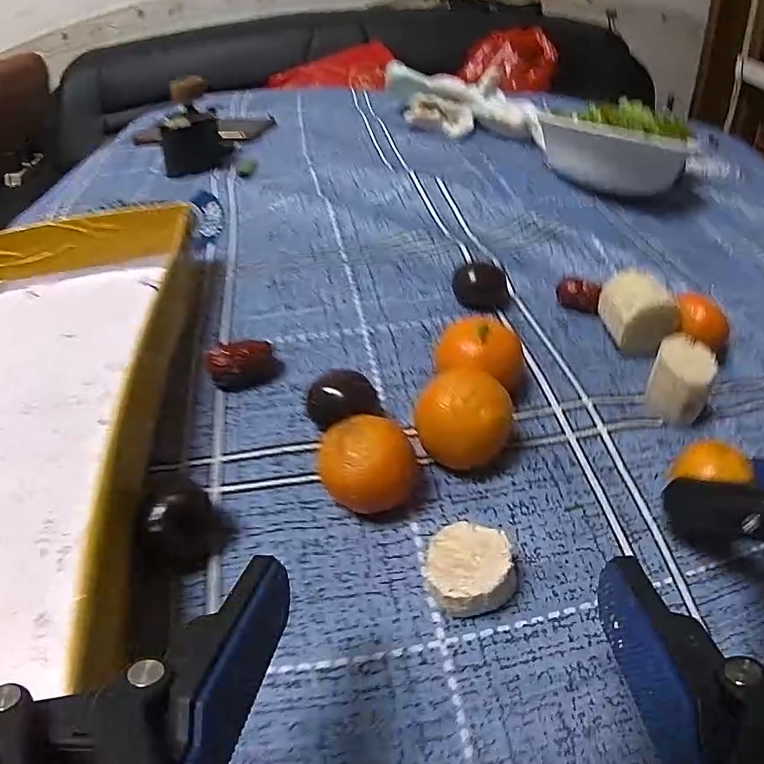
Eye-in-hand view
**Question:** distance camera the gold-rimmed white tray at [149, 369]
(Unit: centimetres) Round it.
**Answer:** 18 centimetres.

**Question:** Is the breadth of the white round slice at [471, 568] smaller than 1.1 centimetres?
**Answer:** No.

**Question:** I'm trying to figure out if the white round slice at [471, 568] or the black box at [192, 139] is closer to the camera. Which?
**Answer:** The white round slice.

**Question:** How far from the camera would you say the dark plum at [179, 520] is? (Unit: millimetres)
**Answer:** 152 millimetres.

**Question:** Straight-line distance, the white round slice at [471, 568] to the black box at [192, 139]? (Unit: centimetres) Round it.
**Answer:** 44 centimetres.

